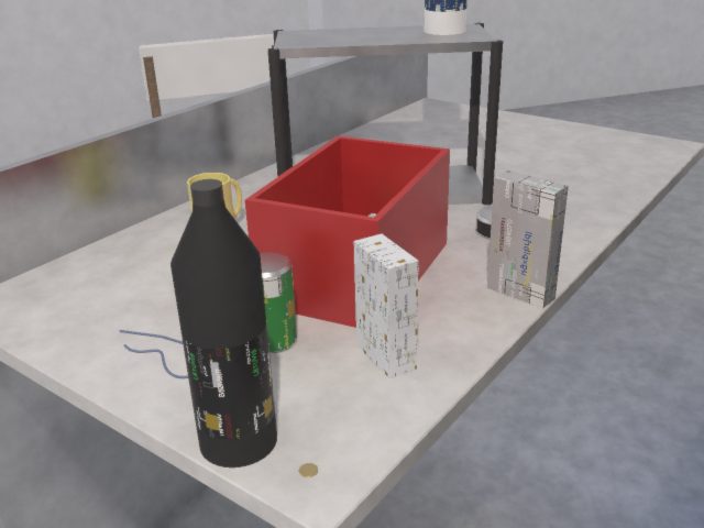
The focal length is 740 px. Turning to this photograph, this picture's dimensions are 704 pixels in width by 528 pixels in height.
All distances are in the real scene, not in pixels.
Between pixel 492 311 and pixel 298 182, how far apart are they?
35.3 centimetres

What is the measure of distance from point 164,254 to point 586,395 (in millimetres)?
1279

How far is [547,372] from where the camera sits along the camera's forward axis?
212.5 cm

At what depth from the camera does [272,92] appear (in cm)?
130.3

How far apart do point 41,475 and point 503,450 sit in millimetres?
1063

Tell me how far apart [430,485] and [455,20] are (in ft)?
3.417

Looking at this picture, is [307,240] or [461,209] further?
[461,209]

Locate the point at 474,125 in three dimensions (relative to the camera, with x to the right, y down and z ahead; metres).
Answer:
(0.249, -0.281, 1.515)

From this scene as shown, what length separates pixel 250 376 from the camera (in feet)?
2.501

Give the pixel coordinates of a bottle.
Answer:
(224, 332)

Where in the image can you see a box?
(526, 237)

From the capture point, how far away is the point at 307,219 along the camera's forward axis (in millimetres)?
1001

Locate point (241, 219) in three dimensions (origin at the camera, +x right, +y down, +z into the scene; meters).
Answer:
(-0.206, -0.083, 1.389)

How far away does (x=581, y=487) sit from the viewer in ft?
5.669

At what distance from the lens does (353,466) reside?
80.3 centimetres

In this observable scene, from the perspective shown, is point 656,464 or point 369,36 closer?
point 369,36

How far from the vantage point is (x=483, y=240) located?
128.3 cm

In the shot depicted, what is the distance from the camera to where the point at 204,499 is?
5.664 feet

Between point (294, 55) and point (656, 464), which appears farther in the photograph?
point (656, 464)
